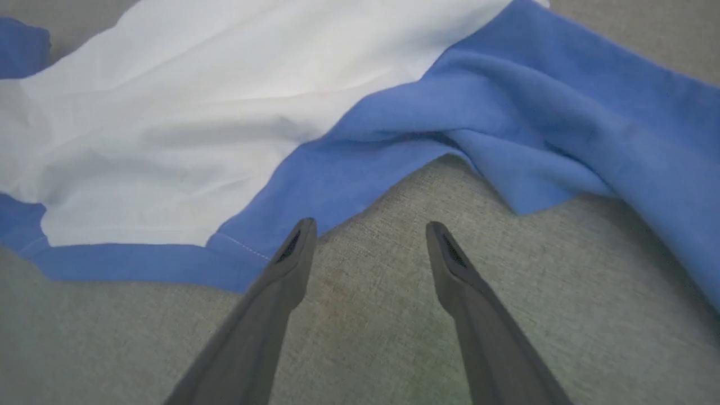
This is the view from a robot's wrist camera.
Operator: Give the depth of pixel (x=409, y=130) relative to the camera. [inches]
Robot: 4.7 inches
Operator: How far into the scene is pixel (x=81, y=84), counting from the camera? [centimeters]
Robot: 17.9 centimeters
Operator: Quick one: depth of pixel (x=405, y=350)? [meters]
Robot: 0.115 meters
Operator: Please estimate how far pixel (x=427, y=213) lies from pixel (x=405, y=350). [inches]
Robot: 2.3 inches
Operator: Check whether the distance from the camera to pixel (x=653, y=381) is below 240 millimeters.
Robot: yes
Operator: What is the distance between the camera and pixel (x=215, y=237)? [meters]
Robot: 0.134 meters
